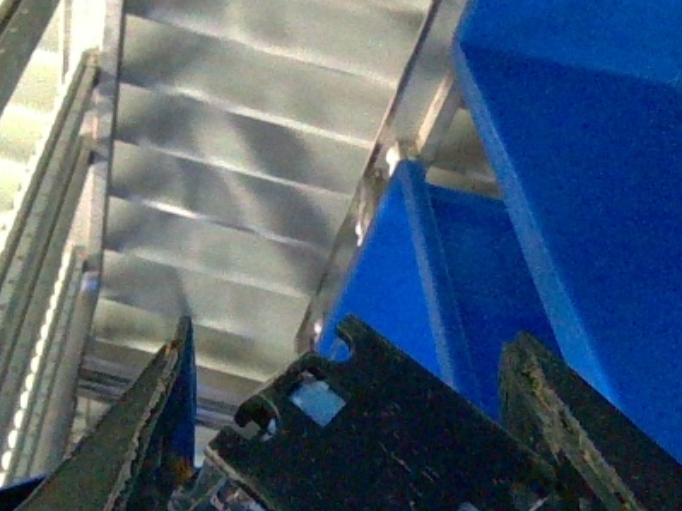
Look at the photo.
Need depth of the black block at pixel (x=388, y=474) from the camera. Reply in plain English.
About 7.7cm.
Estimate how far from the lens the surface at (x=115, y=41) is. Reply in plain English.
99.6cm, roughly.
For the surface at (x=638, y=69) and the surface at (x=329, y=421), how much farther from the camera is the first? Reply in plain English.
The surface at (x=638, y=69) sits 40.2cm further back.
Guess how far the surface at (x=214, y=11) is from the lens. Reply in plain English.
It's about 99.0cm away.
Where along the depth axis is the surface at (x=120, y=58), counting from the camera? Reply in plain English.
Close to 103.1cm.
